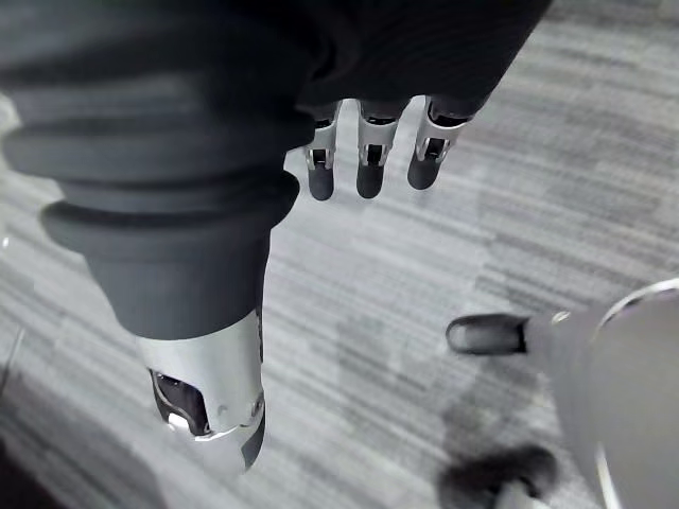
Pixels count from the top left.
distance from camera to point x=219, y=332: 7.1 cm
extra camera distance point x=39, y=432 compared to point x=494, y=353: 28.7 cm
point x=46, y=112 camera distance: 4.7 cm
point-to-point distance point x=658, y=216–point x=594, y=161: 13.6 cm
point x=658, y=216 camera depth: 52.8 cm
